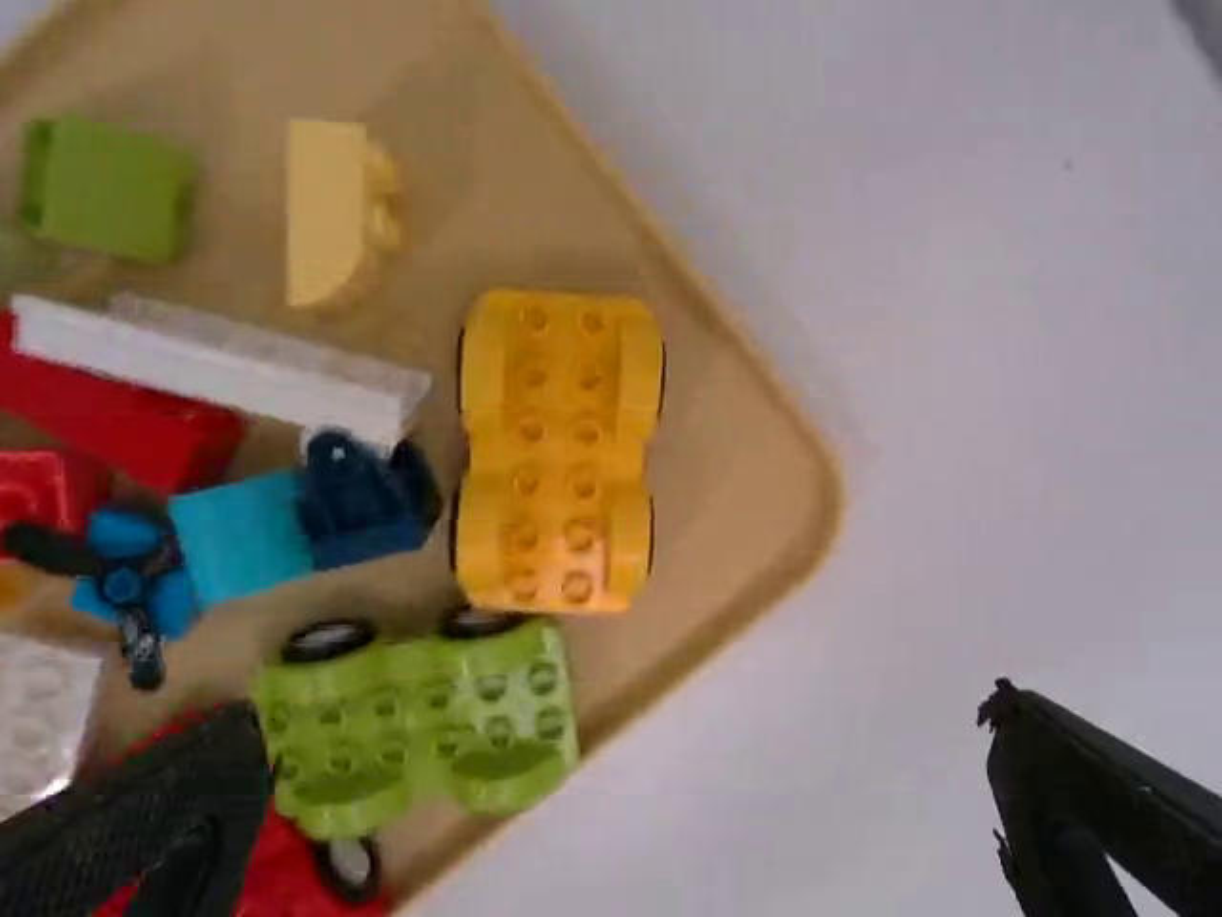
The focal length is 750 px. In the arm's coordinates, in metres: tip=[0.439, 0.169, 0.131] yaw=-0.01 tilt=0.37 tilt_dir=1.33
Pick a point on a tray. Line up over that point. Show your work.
Tray: pixel (736, 501)
Going straight down, the gripper lands at: (591, 539)
Error right in the picture ≈ 0.050 m
Error up in the picture ≈ 0.007 m
Picture right, in the arm's axes = (cos(yaw), sin(yaw)) = (cos(-0.01), sin(-0.01)) = (1.000, -0.010)
Picture up, in the arm's axes = (-sin(yaw), cos(yaw)) = (0.010, 1.000)
Move = error right × picture right + error up × picture up = 0.050 × (1.000, -0.010) + 0.007 × (0.010, 1.000) = (0.050, 0.007) m
Goal = tip + move = (0.439, 0.169) + (0.050, 0.007) = (0.489, 0.176) m
Length of the move = √(0.050² + 0.007²) = 0.050 m
Lined up before moving (within 0.02 m)? 0.050 ≥ 0.02, so no
